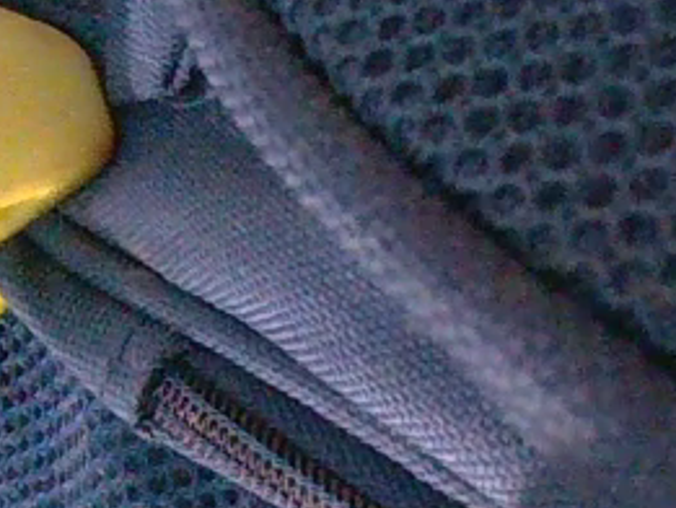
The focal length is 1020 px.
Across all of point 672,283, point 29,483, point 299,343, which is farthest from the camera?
point 29,483

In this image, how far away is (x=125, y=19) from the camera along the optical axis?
121mm

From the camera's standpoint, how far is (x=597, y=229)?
0.252 feet

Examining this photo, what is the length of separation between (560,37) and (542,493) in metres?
0.037

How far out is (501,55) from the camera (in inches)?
3.42

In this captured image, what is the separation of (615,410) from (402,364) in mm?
22

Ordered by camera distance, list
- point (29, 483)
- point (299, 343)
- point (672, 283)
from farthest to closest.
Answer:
point (29, 483) → point (299, 343) → point (672, 283)

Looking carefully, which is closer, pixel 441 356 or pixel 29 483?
pixel 441 356

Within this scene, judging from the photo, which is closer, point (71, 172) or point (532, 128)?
point (532, 128)

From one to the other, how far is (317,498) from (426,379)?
0.062ft

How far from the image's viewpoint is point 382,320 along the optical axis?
0.291ft

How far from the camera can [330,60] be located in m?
0.096

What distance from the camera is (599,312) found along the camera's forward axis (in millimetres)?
75

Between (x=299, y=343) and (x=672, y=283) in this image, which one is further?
(x=299, y=343)

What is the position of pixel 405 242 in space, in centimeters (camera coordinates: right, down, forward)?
(0.6, -0.1, 8.4)

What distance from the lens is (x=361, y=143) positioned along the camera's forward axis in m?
0.091

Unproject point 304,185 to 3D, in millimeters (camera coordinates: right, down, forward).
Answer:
(-3, -6, 93)

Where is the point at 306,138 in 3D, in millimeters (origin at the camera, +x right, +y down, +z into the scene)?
(-2, -10, 93)

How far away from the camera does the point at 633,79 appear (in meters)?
0.080

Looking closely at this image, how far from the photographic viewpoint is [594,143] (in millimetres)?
79

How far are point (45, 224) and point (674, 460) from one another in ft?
0.251

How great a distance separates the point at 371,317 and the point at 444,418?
0.011 meters
